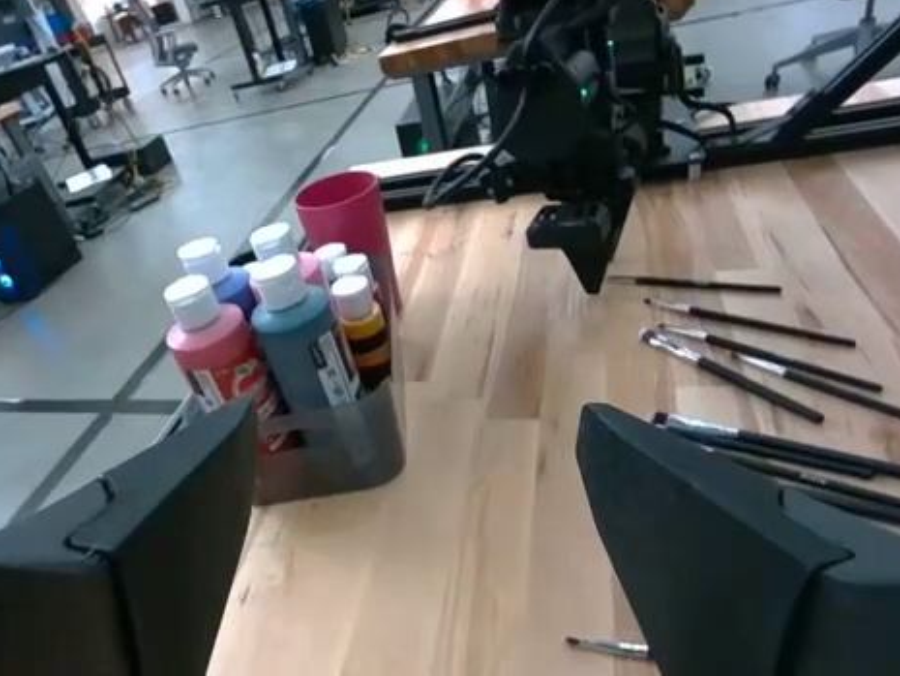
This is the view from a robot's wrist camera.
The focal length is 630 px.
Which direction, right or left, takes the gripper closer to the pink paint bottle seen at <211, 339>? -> left
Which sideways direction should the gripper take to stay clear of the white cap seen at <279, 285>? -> right
